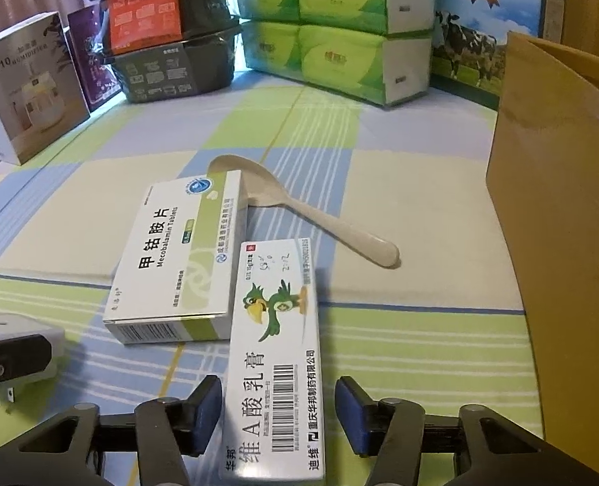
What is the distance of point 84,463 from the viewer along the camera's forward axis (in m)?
0.05

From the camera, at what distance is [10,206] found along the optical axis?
0.32 meters

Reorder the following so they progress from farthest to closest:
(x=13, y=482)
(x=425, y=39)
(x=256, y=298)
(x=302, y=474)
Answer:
(x=425, y=39) → (x=256, y=298) → (x=302, y=474) → (x=13, y=482)

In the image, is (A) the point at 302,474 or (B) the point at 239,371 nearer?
(A) the point at 302,474

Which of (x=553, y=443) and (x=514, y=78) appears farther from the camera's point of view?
(x=514, y=78)

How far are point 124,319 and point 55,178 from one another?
0.28m

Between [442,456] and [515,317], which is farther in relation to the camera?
[515,317]

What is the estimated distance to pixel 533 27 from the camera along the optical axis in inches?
11.78

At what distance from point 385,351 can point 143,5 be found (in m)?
0.47

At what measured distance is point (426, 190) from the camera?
276mm

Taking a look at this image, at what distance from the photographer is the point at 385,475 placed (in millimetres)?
59

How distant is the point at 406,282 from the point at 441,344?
1.75 inches

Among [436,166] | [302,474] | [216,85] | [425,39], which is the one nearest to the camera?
[302,474]

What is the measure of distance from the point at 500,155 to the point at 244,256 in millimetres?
192

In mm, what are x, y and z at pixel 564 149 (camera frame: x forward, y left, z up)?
(141, -123, 48)

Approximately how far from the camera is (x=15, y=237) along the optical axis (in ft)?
0.92

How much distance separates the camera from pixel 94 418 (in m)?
0.07

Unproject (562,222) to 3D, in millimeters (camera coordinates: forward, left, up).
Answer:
(145, -122, 14)

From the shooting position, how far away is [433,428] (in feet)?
0.27

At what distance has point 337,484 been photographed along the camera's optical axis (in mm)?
130

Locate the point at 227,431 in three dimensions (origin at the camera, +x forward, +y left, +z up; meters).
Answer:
(0.115, 0.024, -0.064)

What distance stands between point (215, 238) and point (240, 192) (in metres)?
0.05

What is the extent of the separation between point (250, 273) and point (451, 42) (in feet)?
1.30
